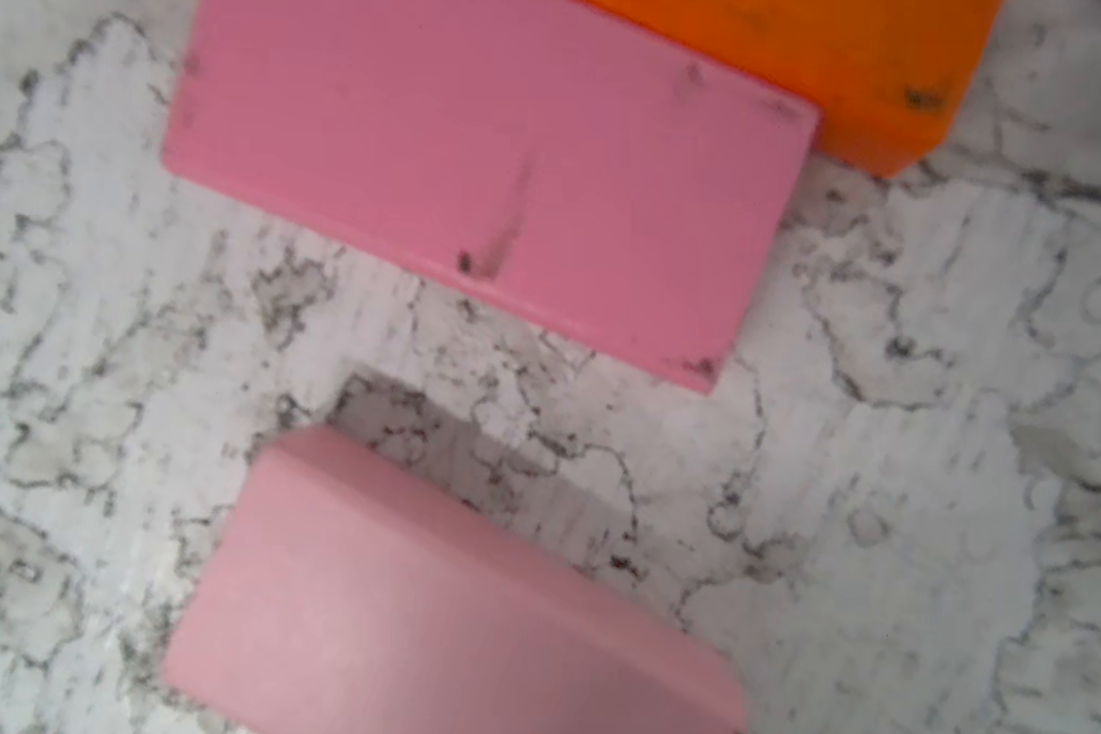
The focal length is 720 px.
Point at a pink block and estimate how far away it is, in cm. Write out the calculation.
Location: (412, 100)
Opposite edges: (200, 9), (768, 248)
Apparent span = √((768 - 200)² + (248 - 9)²) = 616 px
Real span ≈ 5.9 cm
Depth = focal length × real span / apparent span = 720 × 5.9 / 616 = 6.9 cm
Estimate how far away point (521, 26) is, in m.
0.070
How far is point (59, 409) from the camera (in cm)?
9.0
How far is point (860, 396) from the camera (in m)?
0.089
